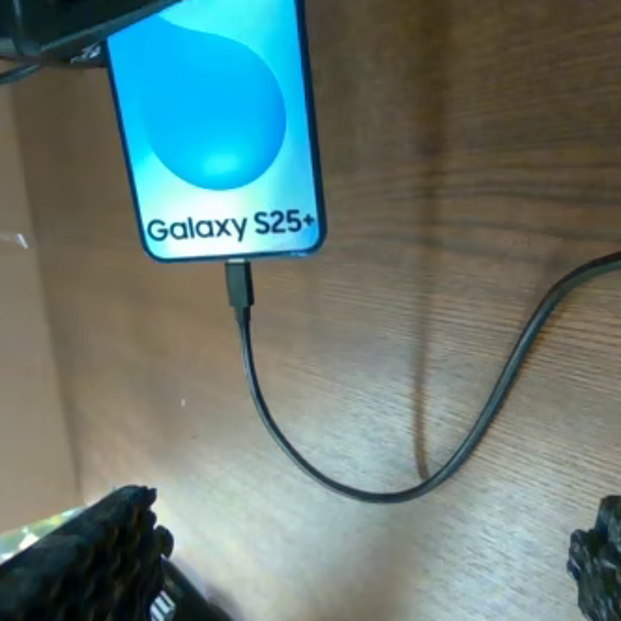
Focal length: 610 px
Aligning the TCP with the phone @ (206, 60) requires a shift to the left.
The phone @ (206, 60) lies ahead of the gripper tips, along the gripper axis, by 16 centimeters.
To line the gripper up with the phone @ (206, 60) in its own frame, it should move 6 centimeters left and 6 centimeters up.
